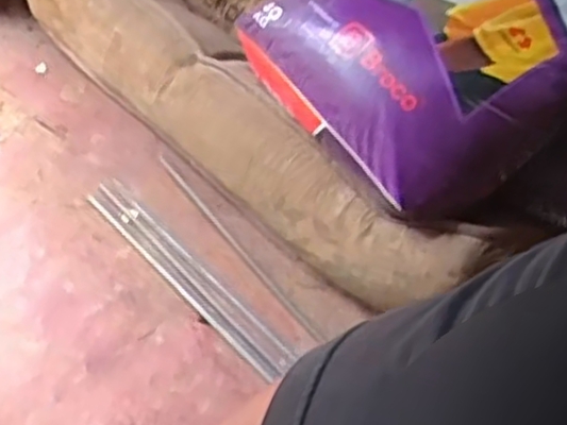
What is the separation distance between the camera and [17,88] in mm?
1228

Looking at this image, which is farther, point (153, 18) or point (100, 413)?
point (153, 18)

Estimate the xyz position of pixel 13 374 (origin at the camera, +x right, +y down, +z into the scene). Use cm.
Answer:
(-27.4, 16.5, 88.0)

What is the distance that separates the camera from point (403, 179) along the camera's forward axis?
0.857 m

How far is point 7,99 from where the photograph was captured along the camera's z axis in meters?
1.202

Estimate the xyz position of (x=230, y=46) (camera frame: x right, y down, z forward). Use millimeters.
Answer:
(-72, -229, 1152)

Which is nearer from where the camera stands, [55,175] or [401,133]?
[401,133]

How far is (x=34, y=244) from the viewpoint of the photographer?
38.81 inches

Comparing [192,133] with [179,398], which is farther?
[192,133]

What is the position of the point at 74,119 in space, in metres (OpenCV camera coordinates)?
(-0.286, -0.129, 1.181)

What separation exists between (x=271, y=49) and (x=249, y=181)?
6.18 inches

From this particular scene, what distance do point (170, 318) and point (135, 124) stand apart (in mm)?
329

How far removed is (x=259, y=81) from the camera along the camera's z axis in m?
1.021

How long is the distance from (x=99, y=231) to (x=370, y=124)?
0.369m

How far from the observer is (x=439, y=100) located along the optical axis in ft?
2.743

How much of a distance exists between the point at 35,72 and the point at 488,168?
726 mm

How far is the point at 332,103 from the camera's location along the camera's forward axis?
0.911m

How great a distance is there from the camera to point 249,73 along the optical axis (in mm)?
1050

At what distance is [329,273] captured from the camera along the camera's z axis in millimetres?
925

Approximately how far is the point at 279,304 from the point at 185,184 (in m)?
0.207

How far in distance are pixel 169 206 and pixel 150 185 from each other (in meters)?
0.045

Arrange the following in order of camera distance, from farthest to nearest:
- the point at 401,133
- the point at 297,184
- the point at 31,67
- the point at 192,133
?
1. the point at 31,67
2. the point at 192,133
3. the point at 297,184
4. the point at 401,133

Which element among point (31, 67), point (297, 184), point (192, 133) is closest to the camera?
point (297, 184)
